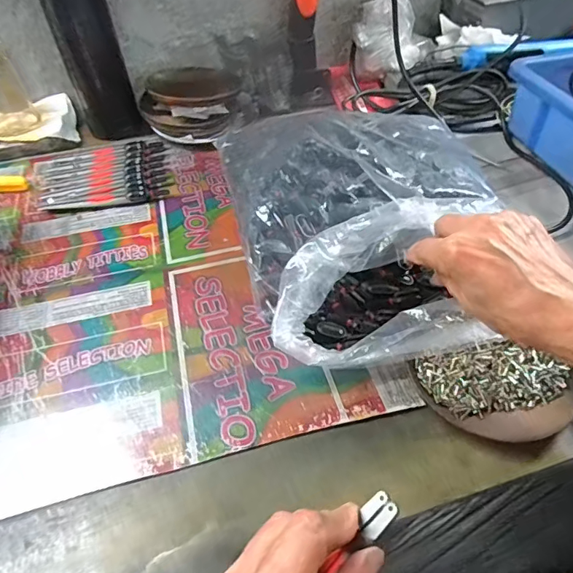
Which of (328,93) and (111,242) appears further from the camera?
(328,93)

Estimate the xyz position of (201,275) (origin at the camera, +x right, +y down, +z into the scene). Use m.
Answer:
(-0.077, -0.010, 0.422)

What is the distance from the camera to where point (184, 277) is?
0.420m

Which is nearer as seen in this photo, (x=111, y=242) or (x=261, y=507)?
(x=261, y=507)

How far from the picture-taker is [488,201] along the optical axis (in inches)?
14.12

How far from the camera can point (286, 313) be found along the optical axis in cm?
33.4

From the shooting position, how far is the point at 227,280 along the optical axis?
1.361 feet

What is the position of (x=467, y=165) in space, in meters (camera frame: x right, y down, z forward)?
(0.172, -0.114, 0.444)

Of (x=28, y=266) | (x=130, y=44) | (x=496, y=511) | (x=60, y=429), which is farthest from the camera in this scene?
(x=130, y=44)

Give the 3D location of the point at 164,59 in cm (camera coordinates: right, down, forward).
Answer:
(-15.6, -29.0, 59.8)

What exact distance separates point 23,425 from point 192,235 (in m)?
0.217

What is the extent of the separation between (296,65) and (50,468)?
0.529 m

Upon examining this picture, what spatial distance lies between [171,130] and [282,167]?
0.201 meters

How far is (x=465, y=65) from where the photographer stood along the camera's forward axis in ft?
1.887

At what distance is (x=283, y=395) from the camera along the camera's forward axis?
1.107 feet

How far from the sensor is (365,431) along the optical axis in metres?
0.318

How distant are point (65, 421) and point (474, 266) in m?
0.293

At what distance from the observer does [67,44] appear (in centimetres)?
50.3

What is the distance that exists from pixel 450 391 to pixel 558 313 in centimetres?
9.3

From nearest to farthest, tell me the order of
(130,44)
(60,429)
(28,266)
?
1. (60,429)
2. (28,266)
3. (130,44)

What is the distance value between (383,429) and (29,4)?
577mm

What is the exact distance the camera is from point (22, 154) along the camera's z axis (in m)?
0.549
